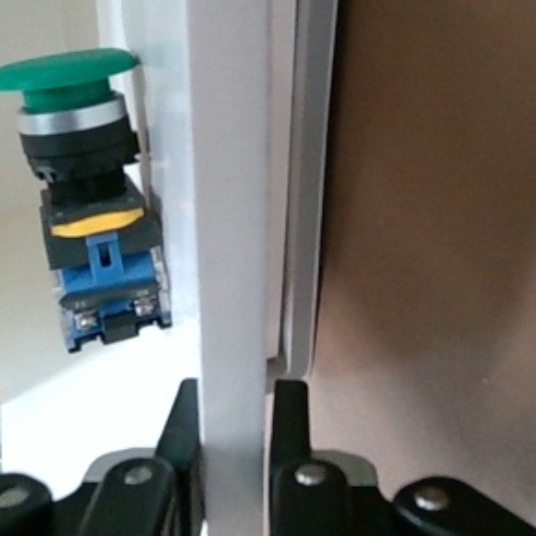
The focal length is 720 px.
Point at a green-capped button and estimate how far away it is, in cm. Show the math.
Pixel: (63, 81)
Edges: (61, 55), (68, 109)
Apparent size = √((68 - 61)² + (109 - 55)²) = 54 px
True size ≈ 1.6 cm
Depth = focal length · true size / apparent size = 720 · 1.6 / 54 = 21.3 cm
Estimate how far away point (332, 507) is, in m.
0.109
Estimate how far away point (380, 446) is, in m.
0.282
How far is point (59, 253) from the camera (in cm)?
20.9
